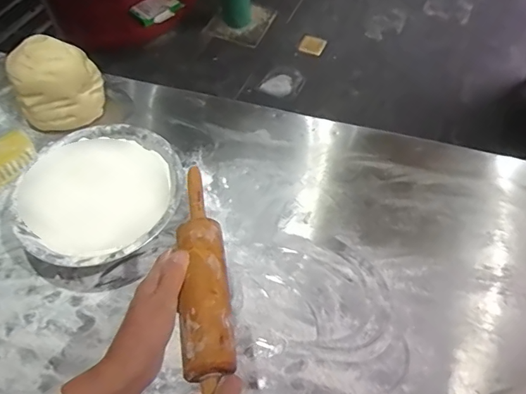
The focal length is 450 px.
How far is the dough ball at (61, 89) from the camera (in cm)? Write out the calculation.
Opposite edges: (9, 80), (104, 80)
True span ~ 19.4 cm
Span in the image = 104 - 9 = 95 px
Distance from the camera = focal length * true span / span in the image = 450 * 19.4 / 95 = 91.9 cm
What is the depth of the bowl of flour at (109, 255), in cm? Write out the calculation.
Opposite edges: (10, 195), (181, 195)
True span ~ 31.0 cm
Span in the image = 181 - 10 = 171 px
Distance from the camera = focal length * true span / span in the image = 450 * 31.0 / 171 = 81.6 cm
